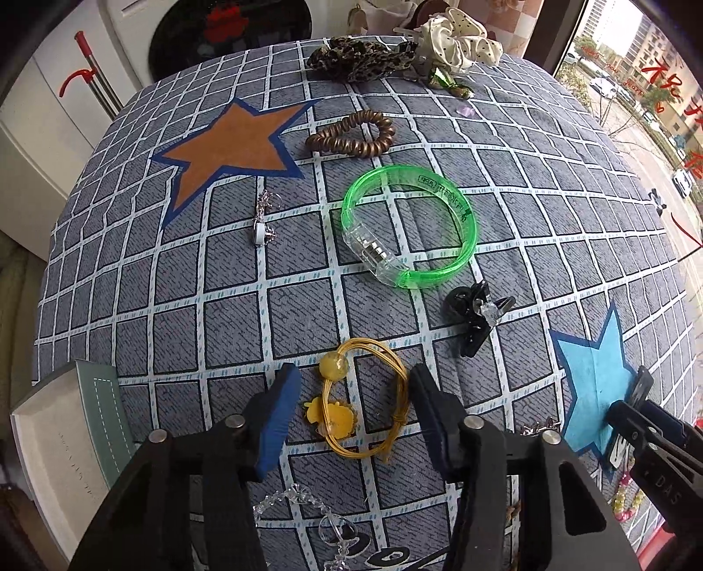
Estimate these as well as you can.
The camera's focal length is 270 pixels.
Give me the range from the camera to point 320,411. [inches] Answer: 4.7 in
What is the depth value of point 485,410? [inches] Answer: 4.7 in
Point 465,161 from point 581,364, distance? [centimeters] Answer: 16.3 cm
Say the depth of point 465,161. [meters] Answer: 0.170 m
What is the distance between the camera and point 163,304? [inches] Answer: 5.4 in
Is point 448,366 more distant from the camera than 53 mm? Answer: yes
